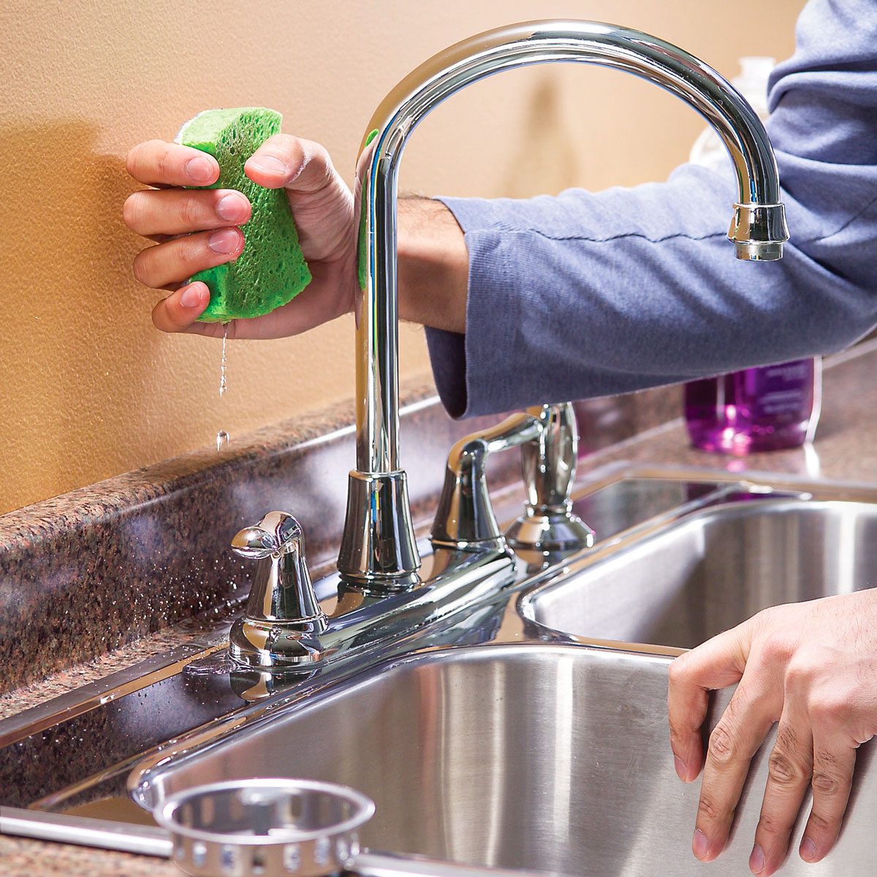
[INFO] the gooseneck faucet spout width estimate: 17.9 cm
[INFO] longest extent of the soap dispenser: 24.4 cm
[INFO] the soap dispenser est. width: 8.5 cm
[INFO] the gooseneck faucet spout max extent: 25.7 cm
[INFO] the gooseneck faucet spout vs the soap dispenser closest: the gooseneck faucet spout
